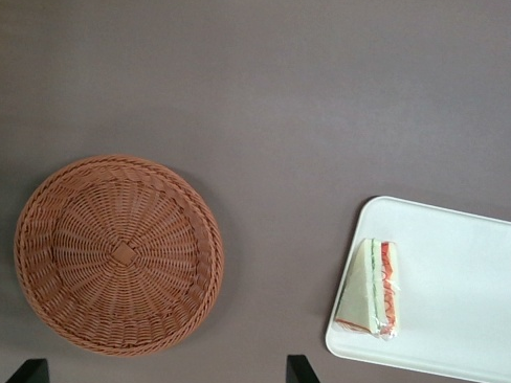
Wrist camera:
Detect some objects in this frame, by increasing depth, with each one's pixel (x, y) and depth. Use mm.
- wrapped sandwich: [368, 300]; 569 mm
- brown wicker basket: [117, 254]; 606 mm

